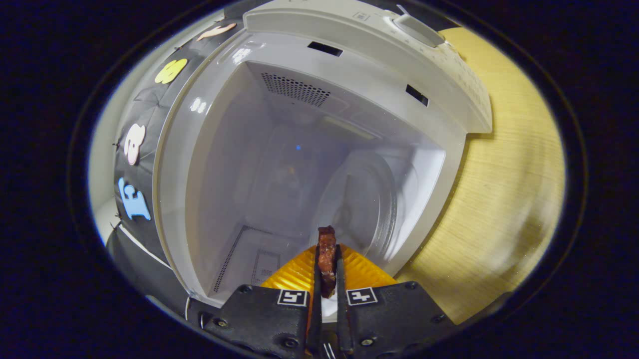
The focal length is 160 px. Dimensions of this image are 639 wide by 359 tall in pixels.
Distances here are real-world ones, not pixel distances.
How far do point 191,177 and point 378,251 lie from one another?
175 millimetres

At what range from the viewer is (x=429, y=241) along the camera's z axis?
0.453ft

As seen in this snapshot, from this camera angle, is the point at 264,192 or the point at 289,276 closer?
the point at 289,276

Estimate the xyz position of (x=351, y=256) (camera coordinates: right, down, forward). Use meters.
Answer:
(0.024, 0.064, 0.111)

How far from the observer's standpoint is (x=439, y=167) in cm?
11.0

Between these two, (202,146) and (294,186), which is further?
(294,186)

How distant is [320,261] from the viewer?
0.099 metres

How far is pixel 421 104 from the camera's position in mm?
90

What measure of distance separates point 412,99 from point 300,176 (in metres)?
0.308

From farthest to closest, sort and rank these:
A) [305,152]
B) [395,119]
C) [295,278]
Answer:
[305,152] > [395,119] > [295,278]

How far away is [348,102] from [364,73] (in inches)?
1.22

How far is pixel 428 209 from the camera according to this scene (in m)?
0.117

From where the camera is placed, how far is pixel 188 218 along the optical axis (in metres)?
0.083

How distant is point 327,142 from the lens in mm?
342

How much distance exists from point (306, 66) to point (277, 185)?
1.056 feet

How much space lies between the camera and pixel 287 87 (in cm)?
10.7

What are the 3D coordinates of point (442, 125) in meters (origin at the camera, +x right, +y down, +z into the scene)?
(0.103, -0.056, 0.097)
